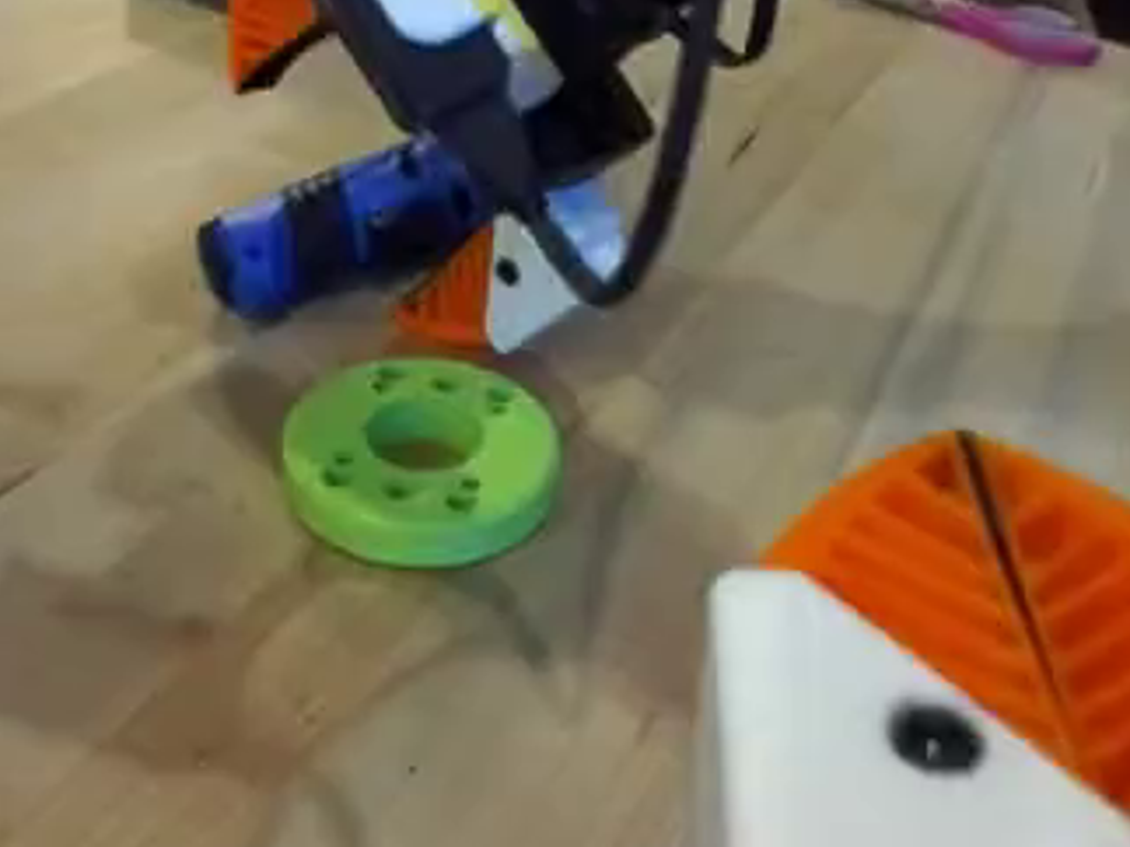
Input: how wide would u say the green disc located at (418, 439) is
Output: 8.5 cm
